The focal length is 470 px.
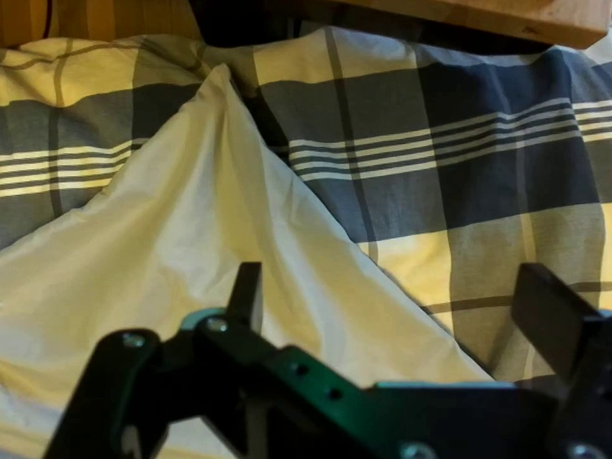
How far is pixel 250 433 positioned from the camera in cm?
9.8

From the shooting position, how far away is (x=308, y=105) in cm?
43.8

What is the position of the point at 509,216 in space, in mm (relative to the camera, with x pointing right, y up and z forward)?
(189, 12, 439)

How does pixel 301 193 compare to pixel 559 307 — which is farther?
pixel 301 193

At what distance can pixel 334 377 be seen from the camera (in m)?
0.089

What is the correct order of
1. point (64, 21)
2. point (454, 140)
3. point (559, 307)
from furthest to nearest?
point (64, 21) > point (454, 140) > point (559, 307)

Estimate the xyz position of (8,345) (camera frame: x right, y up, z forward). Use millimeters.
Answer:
(-263, -102, 408)

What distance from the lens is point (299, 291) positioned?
41.1cm

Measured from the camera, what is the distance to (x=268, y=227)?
41.0 cm

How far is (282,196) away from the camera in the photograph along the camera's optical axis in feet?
1.341

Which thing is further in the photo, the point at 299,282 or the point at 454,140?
the point at 454,140

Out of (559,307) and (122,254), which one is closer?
(559,307)

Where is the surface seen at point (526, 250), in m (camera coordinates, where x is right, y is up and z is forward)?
(0.206, -0.020, 0.443)

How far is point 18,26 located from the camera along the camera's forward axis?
109.3 centimetres

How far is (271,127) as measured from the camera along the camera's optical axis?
431 mm

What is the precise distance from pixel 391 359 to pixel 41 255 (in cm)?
32.4

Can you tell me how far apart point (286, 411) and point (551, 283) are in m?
0.095

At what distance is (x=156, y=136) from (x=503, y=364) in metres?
0.380

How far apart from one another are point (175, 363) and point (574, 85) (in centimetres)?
47.4

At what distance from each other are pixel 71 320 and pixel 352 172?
28.6 centimetres

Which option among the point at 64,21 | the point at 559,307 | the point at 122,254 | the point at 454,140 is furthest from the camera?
the point at 64,21

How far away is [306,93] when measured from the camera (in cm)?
44.1

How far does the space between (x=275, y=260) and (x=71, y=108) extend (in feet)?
0.812
